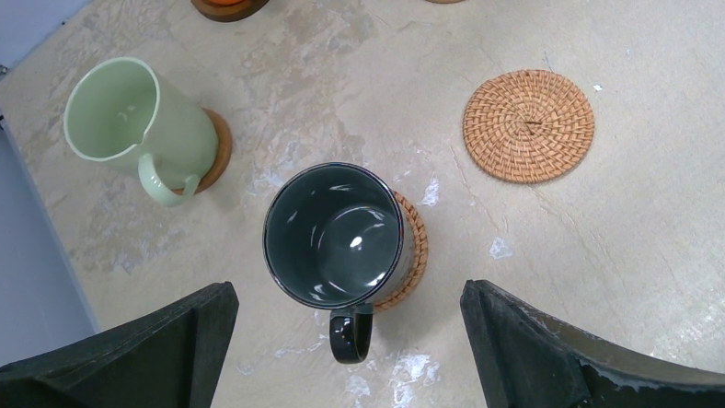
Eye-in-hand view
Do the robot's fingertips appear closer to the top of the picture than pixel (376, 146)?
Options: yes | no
no
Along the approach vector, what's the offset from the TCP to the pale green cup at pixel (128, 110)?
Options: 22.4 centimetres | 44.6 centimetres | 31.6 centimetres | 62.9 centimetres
22.4 centimetres
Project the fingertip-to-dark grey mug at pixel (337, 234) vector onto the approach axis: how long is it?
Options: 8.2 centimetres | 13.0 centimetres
13.0 centimetres
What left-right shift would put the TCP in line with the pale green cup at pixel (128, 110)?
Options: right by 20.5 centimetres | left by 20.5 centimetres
left by 20.5 centimetres
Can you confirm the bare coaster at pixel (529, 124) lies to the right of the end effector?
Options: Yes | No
Yes
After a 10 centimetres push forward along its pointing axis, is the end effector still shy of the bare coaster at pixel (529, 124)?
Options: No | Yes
Yes
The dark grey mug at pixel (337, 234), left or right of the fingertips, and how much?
Left by 2.0 centimetres
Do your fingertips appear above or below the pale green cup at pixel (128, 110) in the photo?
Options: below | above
below
